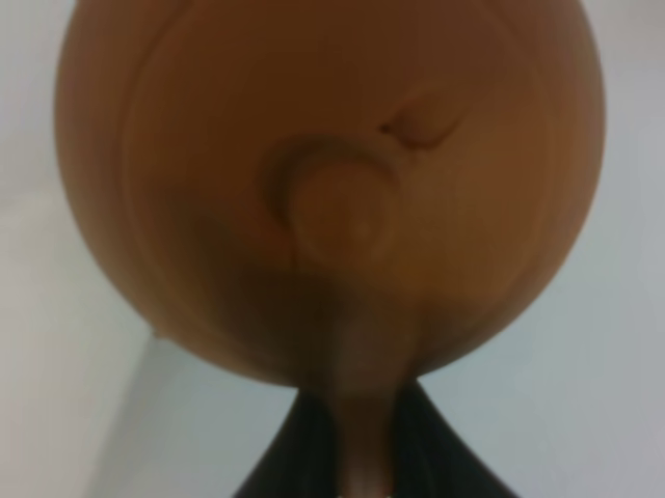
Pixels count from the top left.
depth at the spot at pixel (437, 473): 3 in
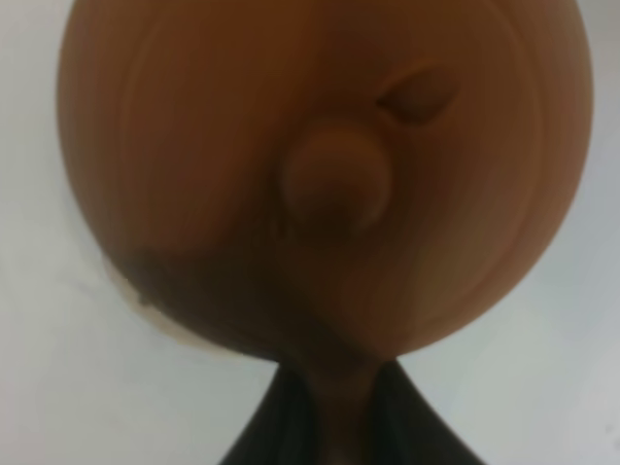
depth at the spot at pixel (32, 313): 10 in
